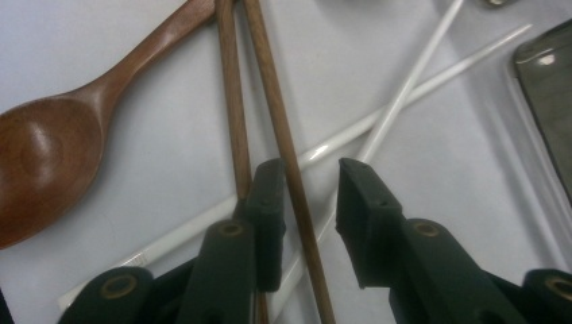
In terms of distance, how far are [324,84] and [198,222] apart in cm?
8.2

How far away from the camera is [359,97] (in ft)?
0.448

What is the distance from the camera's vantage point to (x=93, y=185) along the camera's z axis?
4.62 inches

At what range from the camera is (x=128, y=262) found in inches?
4.58

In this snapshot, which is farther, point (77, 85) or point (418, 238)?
point (77, 85)

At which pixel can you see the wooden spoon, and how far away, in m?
(46, 155), 0.105 m

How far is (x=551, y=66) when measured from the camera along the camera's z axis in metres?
0.132

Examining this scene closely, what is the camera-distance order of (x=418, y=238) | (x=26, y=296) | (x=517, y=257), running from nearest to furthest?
1. (x=418, y=238)
2. (x=26, y=296)
3. (x=517, y=257)

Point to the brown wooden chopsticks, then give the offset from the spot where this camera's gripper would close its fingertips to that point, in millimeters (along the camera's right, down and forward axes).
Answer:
(279, 124), offset (-11, -22, 13)

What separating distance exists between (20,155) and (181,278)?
0.083 meters

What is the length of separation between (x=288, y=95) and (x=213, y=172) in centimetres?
4.7

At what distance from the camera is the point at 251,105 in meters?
0.129

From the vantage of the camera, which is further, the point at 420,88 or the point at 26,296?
the point at 420,88

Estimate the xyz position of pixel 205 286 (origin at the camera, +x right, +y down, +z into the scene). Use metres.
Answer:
(-0.015, 0.023, 0.054)

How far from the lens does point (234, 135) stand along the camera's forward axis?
0.402 feet

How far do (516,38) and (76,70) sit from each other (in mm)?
209

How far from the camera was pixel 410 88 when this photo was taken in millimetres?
139

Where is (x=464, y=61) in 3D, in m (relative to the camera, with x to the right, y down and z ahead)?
(0.089, -0.050, 0.145)

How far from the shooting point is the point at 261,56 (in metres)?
0.126
